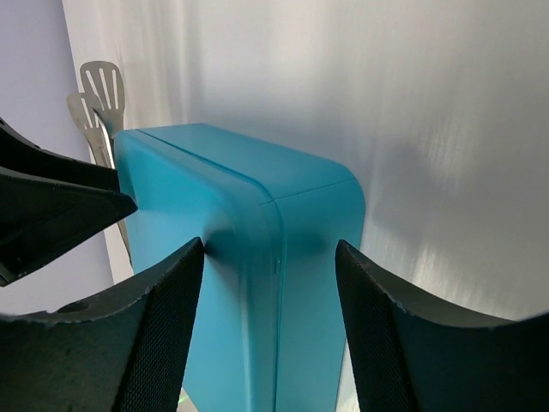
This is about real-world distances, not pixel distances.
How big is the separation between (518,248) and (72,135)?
2.356ft

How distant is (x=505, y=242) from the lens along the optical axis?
0.118 m

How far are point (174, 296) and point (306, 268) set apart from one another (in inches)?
2.30

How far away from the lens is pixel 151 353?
0.086 meters

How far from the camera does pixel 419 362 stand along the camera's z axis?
65mm

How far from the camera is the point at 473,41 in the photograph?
0.111 meters

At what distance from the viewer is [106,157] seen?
18.93 inches

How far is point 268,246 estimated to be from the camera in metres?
0.125

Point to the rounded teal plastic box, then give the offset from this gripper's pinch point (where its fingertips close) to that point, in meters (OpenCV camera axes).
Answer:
(240, 190), offset (-0.011, -0.024, -0.019)

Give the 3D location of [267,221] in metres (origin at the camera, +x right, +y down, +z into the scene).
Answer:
(-0.003, 0.006, 0.125)

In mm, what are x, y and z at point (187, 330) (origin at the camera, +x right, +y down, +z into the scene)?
(-32, 46, 122)

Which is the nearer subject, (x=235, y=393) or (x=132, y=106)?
(x=235, y=393)

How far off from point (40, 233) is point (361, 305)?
199mm

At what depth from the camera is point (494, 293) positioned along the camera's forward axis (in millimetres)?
124

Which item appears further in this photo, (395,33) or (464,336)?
(395,33)

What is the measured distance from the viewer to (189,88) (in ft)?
0.884

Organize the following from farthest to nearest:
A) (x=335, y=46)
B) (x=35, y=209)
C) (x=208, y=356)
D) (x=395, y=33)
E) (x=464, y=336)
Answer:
(x=35, y=209), (x=208, y=356), (x=335, y=46), (x=395, y=33), (x=464, y=336)
